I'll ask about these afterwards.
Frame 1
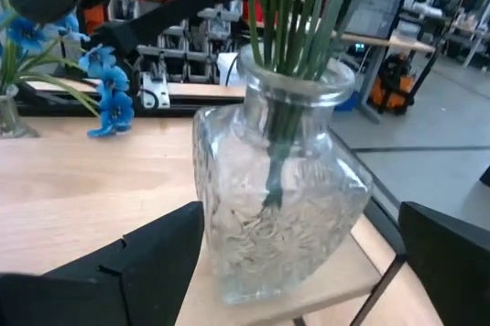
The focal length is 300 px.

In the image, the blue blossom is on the left.
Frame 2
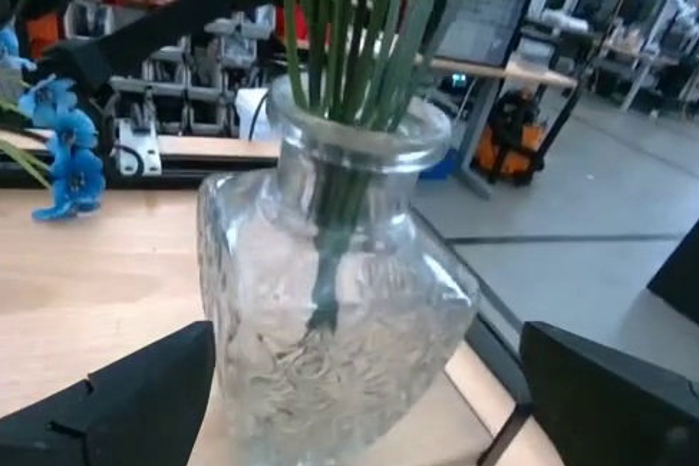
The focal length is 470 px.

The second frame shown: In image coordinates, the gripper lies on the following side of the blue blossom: right.
